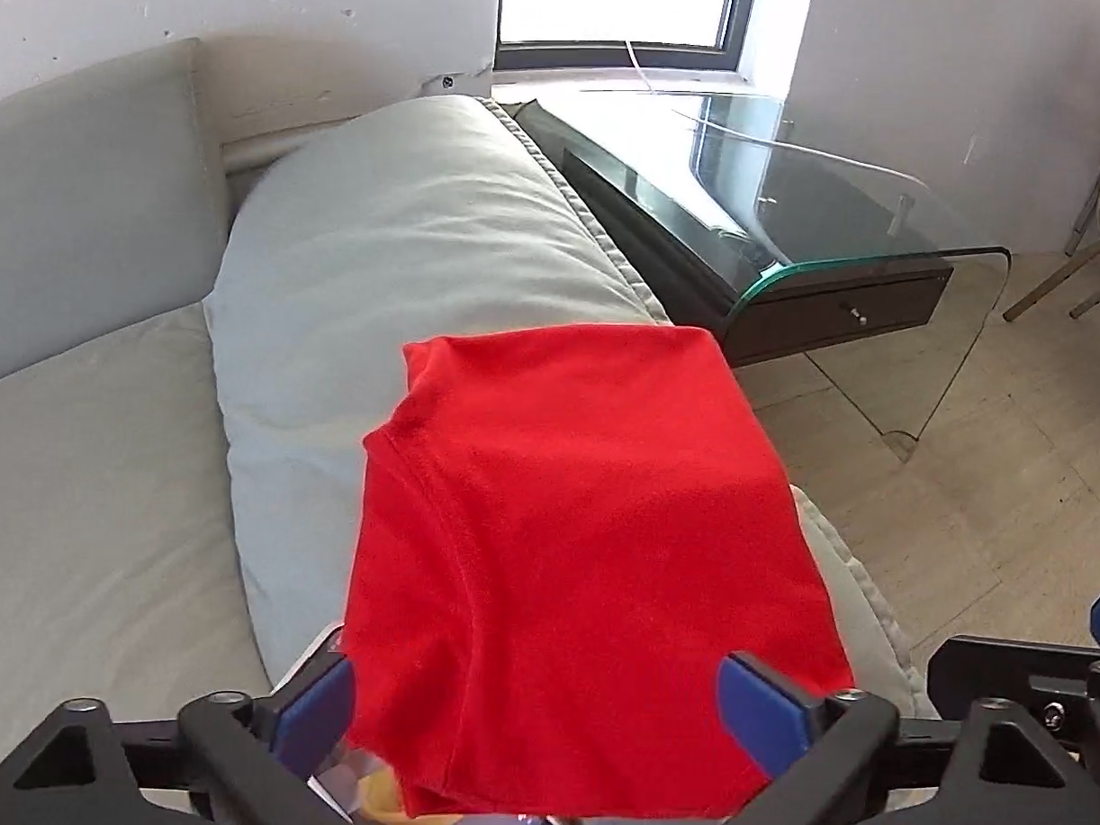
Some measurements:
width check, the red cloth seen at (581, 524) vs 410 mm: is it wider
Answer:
no
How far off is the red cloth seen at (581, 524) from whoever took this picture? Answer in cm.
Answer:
about 28.7 cm
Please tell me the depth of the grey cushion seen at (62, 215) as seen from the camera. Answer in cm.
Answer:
about 45.9 cm
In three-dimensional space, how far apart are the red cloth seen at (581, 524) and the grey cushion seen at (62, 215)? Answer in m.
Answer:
about 0.565 m
